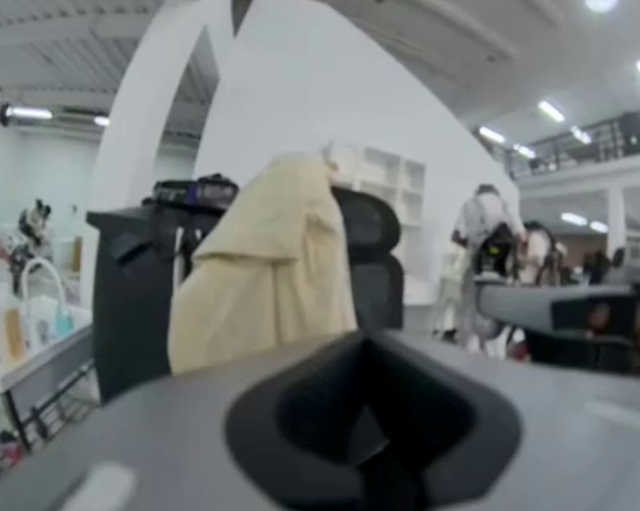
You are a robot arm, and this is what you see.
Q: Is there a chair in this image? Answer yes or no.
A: Yes
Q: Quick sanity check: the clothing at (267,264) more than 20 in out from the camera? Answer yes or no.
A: No
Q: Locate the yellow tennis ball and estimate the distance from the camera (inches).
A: Not in the image
